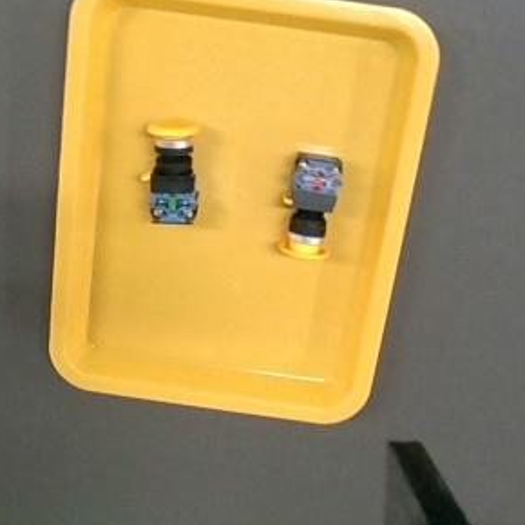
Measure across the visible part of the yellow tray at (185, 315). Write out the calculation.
Actual size ≈ 26.2 cm
Edges: (60, 174), (404, 222)
Size in pixels = sqrt((404 - 60)^2 + (222 - 174)^2) = 347 px
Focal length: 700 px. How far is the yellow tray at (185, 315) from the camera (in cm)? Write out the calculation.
Distance = focal length * actual size / size in pixels = 700 * 26.2 / 347 = 52.9 cm
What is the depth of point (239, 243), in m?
0.57
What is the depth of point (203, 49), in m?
0.53
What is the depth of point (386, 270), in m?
0.54
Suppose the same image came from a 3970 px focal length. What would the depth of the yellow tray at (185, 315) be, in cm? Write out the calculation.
Distance = focal length * actual size / size in pixels = 3970 * 26.2 / 347 = 299.8 cm
